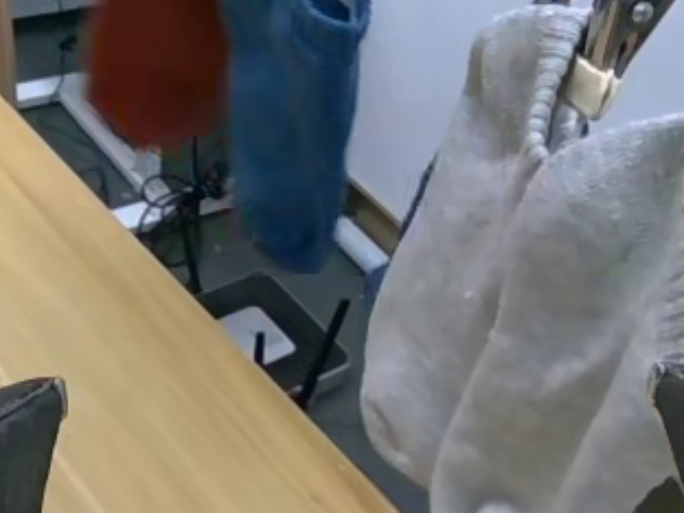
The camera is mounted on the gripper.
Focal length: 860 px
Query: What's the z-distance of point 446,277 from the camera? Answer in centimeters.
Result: 29.4 cm.
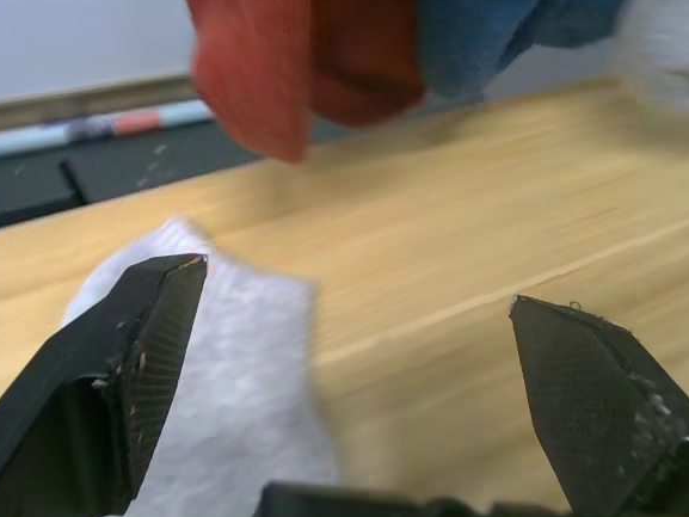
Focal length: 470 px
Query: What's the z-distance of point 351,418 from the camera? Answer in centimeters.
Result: 16.7 cm.
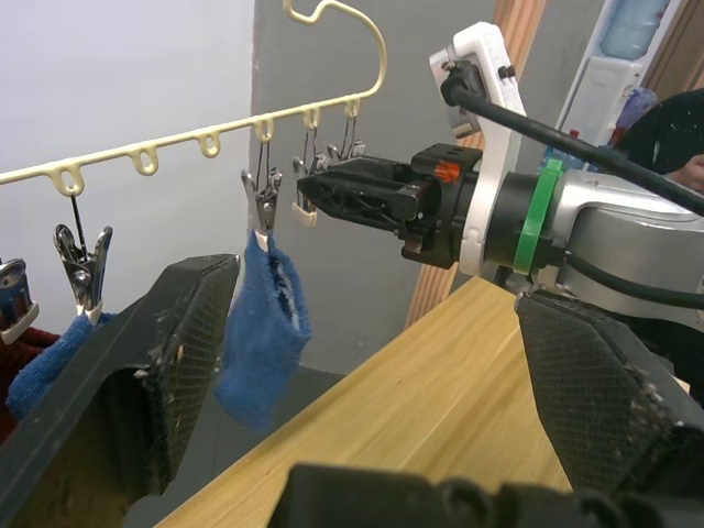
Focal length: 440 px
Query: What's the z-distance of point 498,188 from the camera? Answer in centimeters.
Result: 20.3 cm.
